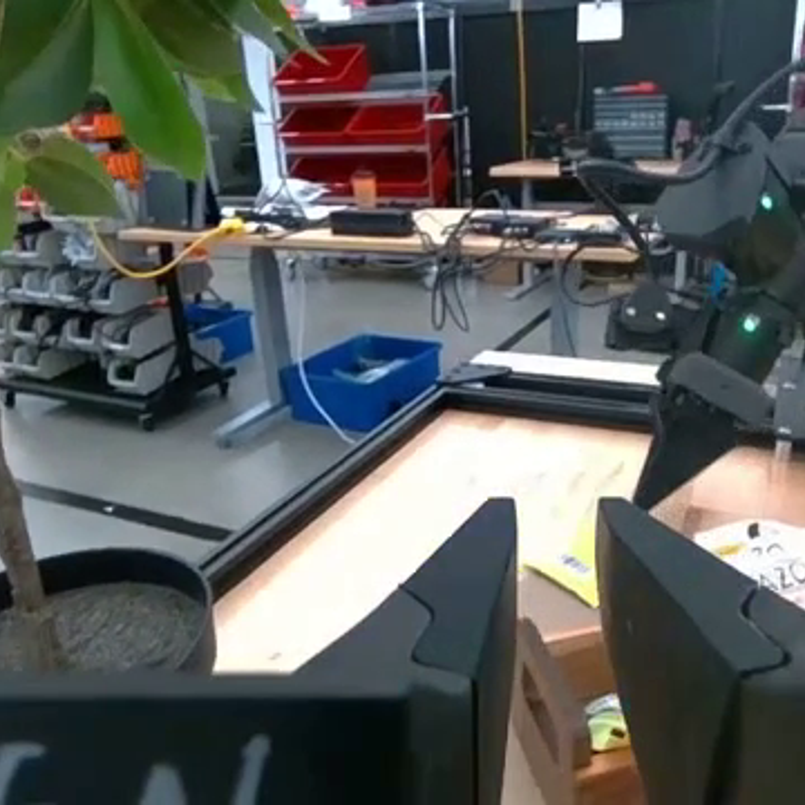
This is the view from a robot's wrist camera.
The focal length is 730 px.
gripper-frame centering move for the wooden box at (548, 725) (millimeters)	right 10, then down 151
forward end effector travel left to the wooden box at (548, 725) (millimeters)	120
